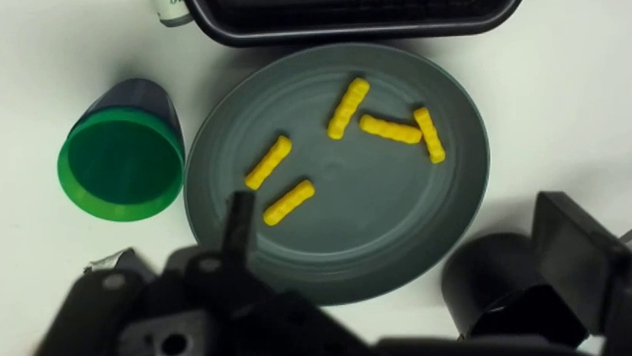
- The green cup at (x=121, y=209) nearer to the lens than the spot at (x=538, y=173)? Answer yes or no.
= yes
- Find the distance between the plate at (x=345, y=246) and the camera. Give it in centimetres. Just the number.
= 53.2
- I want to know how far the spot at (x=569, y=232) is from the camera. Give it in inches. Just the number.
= 5.6
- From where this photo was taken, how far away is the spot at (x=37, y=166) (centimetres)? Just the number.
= 45.1
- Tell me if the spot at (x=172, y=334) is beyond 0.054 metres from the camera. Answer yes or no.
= yes
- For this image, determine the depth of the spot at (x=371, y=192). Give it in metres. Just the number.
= 0.506
